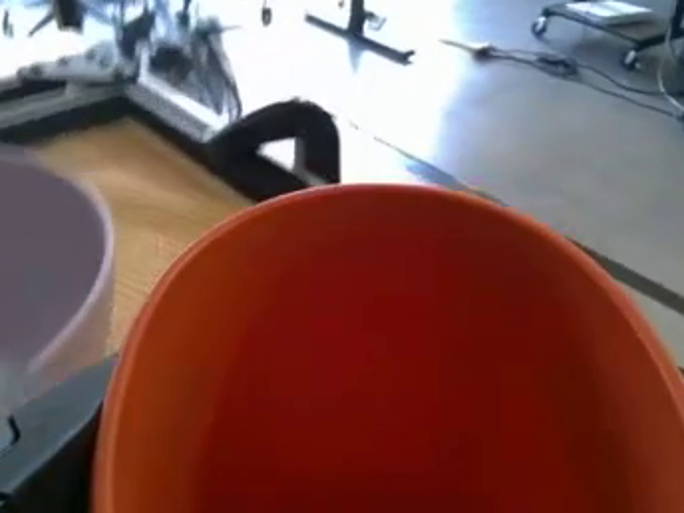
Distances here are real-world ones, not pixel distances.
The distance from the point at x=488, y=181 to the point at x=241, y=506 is 1.97 m.
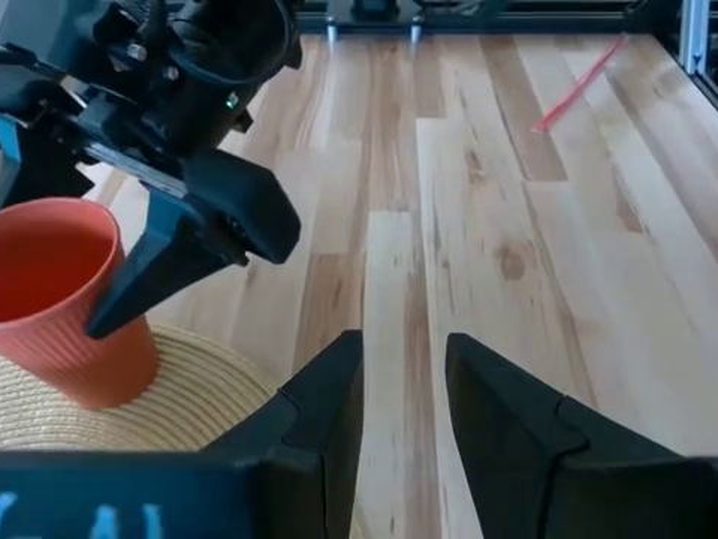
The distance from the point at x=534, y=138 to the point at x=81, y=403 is 0.44 m.
